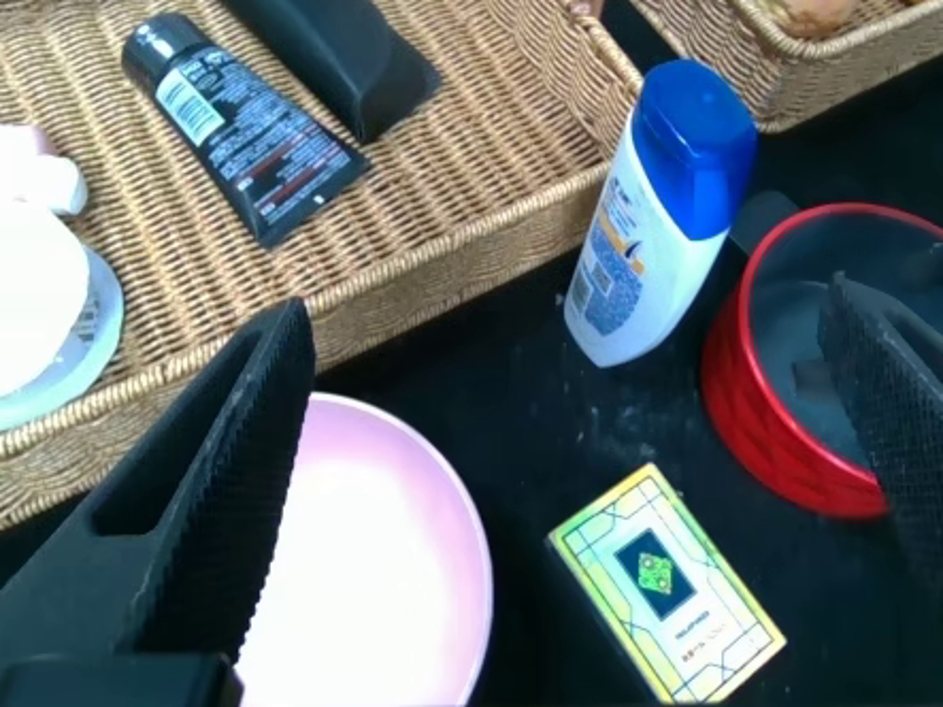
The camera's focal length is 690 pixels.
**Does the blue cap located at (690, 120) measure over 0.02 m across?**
Yes.

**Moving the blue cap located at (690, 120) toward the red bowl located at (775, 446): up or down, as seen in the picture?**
Down.

